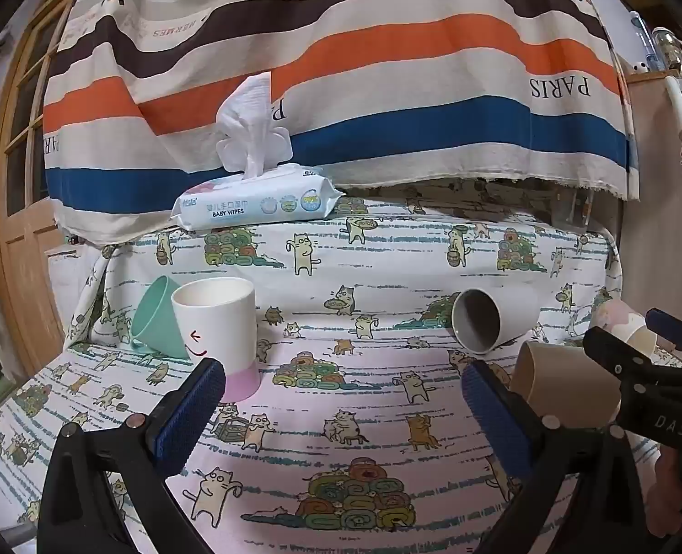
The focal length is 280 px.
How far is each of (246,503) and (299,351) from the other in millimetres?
202

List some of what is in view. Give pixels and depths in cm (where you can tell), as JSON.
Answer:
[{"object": "grey cup", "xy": [494, 319]}, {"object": "pink-and-white cup", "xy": [626, 324]}, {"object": "brown cup", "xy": [558, 386], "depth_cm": 15.7}, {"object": "striped cloth", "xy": [343, 75], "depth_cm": 31.9}, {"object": "mint cup", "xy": [158, 317], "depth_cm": 26.4}, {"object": "cat-print tablecloth", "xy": [366, 267], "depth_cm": 33.8}]

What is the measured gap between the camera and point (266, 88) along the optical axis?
0.922ft

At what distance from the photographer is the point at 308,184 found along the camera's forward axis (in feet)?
1.040

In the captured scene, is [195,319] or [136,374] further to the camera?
[136,374]

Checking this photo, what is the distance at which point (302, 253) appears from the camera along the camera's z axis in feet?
1.100

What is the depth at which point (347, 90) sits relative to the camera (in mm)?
329

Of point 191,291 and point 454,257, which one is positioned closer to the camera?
point 191,291

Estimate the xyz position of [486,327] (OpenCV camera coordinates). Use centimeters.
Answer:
(20.0, 6.9, 34.5)

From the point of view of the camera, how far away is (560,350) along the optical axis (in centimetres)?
18.2

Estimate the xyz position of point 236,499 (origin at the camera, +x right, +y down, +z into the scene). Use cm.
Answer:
(-7.1, 15.0, 13.5)

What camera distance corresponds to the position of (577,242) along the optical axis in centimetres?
35.0

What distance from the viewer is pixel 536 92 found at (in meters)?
0.301

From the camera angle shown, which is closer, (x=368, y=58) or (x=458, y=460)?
(x=458, y=460)

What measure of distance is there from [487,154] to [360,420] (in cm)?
32.7

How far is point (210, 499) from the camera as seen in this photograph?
13.1 cm

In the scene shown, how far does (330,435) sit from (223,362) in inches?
4.27

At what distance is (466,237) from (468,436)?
0.808 feet
